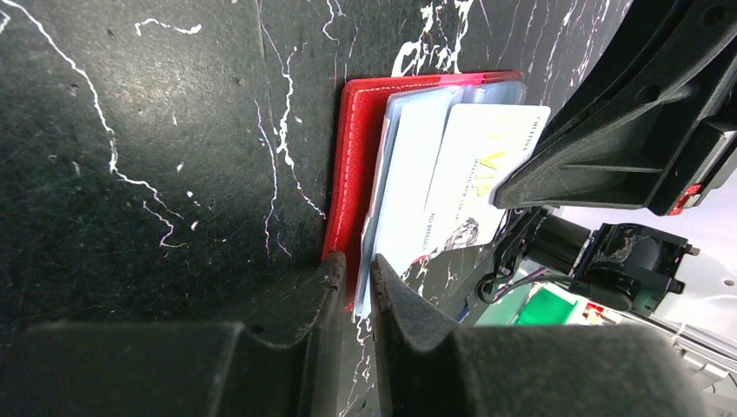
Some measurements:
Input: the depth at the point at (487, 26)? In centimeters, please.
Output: About 17.6 centimeters.
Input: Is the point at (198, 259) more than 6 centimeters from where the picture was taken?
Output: Yes.
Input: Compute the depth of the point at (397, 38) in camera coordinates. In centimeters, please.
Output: About 12.9 centimeters.
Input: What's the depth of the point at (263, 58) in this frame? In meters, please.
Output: About 0.093 meters.
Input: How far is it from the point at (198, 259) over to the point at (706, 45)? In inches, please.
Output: About 8.0 inches.
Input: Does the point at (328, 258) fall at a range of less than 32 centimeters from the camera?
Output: Yes.
